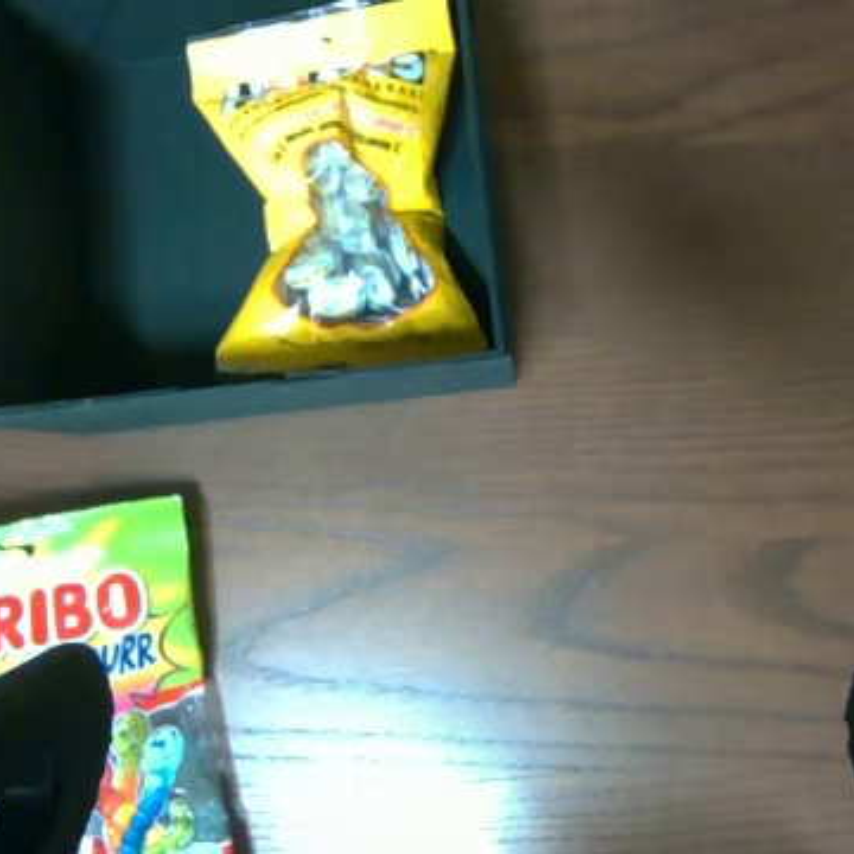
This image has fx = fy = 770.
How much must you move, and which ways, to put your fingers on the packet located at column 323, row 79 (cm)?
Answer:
The move that takes the tool tip to the packet located at column 323, row 79, in its own frame, is 6.4cm to the left, 6.9cm up and 27.8cm forward.
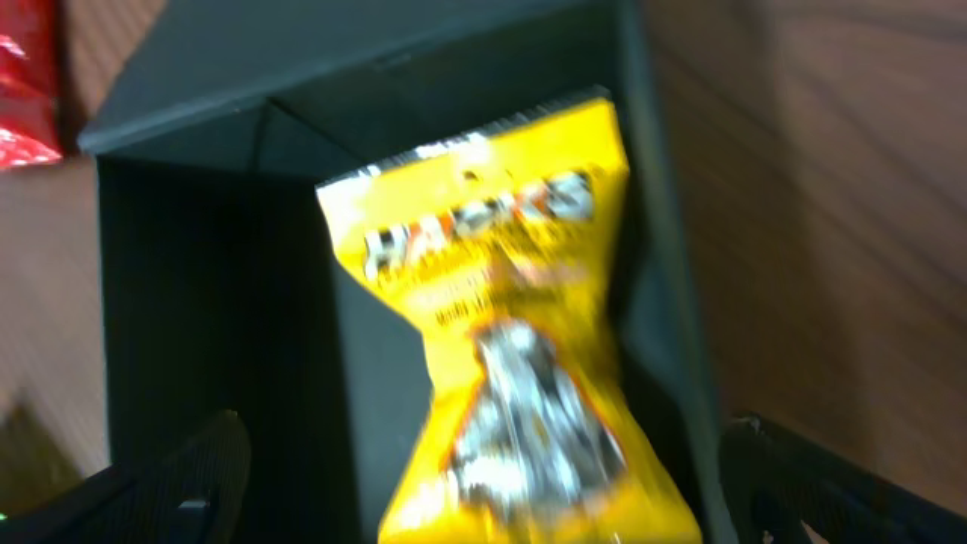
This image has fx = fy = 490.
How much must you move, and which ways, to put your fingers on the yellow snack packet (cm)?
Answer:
The move that takes the tool tip to the yellow snack packet, in its own frame, is 0.2cm to the left, 1.3cm up and 9.2cm forward.
